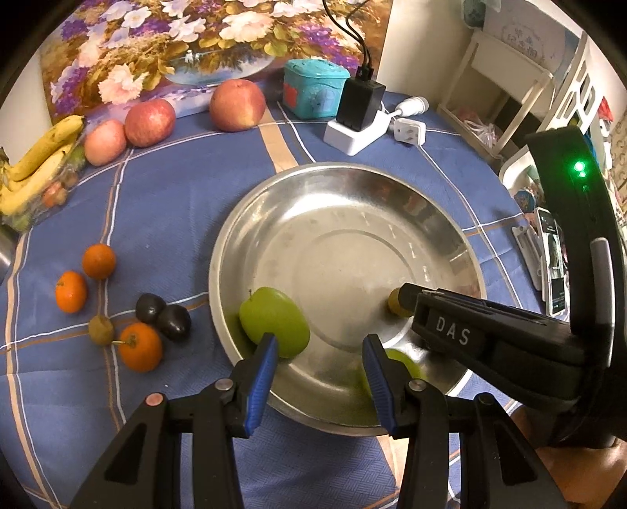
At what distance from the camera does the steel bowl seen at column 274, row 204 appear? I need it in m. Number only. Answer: 0.202
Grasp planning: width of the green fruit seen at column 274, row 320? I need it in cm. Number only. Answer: 5.0
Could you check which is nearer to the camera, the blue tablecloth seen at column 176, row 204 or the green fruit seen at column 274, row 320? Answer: green fruit
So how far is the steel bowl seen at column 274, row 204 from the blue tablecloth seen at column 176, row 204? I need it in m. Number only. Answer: 0.105
